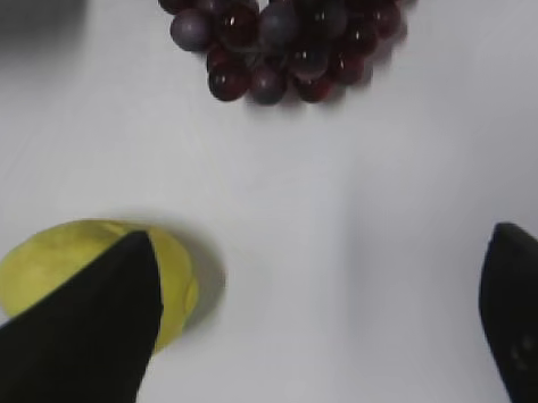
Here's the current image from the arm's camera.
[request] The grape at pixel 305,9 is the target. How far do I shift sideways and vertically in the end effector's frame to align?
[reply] 0.2 in to the left, 1.2 in up
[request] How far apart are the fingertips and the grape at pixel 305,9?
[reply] 6.1 in
